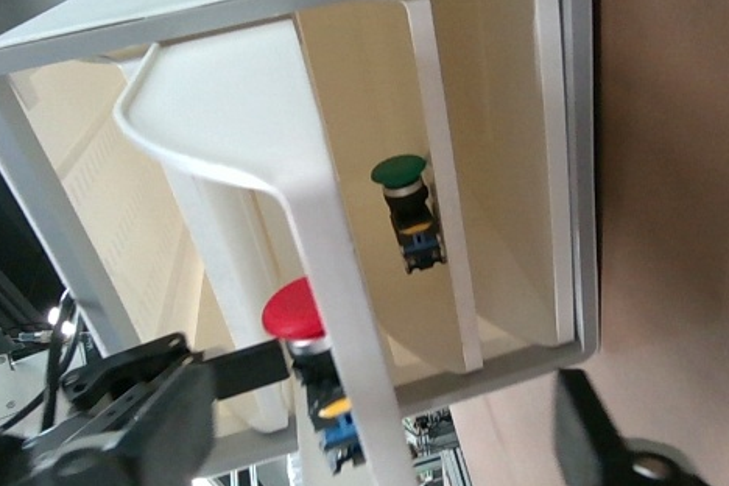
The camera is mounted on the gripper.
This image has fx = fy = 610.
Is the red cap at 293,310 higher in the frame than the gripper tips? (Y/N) Y.
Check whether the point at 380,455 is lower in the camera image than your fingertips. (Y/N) Y.
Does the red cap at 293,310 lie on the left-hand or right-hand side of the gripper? Left.
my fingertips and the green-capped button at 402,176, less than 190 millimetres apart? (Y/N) N.
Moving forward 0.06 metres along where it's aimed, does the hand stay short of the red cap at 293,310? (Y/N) Y.
